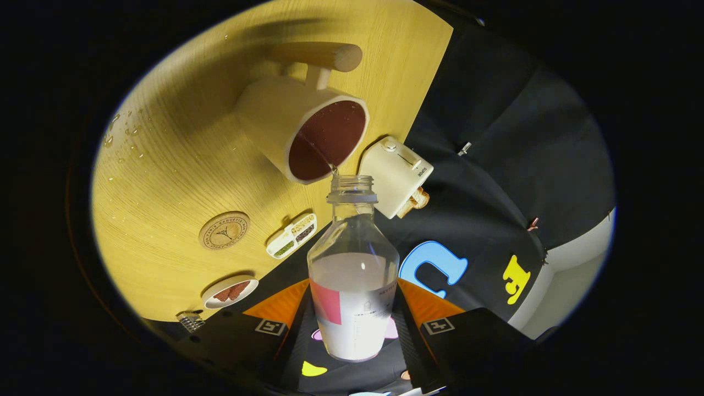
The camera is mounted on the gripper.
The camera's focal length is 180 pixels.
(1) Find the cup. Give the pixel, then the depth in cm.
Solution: (x=307, y=132), 14.2 centimeters
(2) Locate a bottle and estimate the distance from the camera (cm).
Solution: (x=352, y=275), 9.4 centimeters
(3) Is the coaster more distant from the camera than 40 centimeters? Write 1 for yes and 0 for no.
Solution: 0
